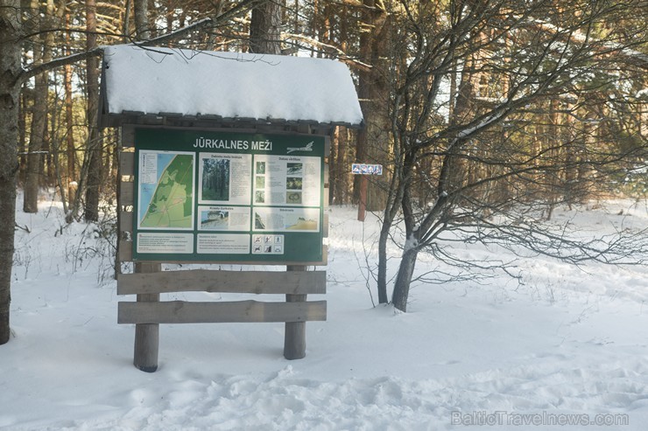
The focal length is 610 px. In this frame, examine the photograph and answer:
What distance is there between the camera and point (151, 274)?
17.5 ft

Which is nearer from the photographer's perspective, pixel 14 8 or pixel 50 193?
pixel 14 8

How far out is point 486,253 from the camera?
14875mm

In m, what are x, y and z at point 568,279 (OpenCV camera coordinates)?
(4.55, 1.19, 11.34)

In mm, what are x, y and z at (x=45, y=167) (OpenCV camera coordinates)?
(-15540, -2692, 34125)

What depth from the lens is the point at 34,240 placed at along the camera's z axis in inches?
554

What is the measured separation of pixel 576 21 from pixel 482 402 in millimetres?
4212

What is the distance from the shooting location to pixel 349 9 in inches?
710

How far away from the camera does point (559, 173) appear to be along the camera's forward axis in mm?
7559

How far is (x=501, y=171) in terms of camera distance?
7949 mm

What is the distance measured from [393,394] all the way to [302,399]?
2.31 ft

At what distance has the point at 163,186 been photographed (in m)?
5.29

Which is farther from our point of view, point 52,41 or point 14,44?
point 52,41

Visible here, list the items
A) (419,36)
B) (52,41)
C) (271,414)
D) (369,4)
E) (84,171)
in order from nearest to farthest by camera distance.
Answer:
(271,414), (419,36), (52,41), (84,171), (369,4)

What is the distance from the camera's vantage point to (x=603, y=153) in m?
6.24

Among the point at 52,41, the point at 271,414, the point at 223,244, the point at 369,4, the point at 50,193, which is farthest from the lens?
the point at 50,193

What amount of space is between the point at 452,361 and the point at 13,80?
186 inches

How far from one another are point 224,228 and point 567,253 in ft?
39.9

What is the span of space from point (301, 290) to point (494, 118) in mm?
2873

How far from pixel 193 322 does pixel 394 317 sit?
246 centimetres

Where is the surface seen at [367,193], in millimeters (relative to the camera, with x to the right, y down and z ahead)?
(1317, -665, 18547)

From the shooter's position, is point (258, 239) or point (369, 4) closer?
point (258, 239)

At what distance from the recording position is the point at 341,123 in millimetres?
5227
